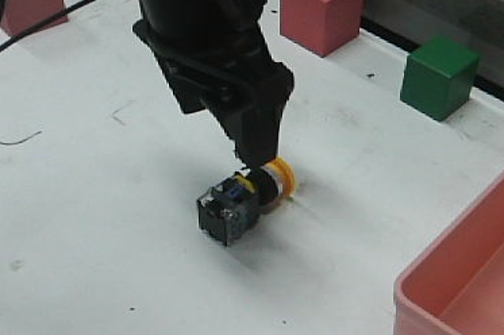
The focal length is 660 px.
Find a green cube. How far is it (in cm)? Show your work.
Position in the image: (441, 69)
Opposite edges: (421, 110), (455, 42)
Span in pixels = √((455 − 421)² + (110 − 42)²) = 76 px
Physical span ≈ 6.7 cm
Distance from the camera = focal length × physical span ÷ span in pixels = 660 × 6.7 ÷ 76 = 58.2 cm
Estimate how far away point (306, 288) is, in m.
0.489
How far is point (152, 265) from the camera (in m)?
0.493
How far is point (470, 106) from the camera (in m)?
0.634
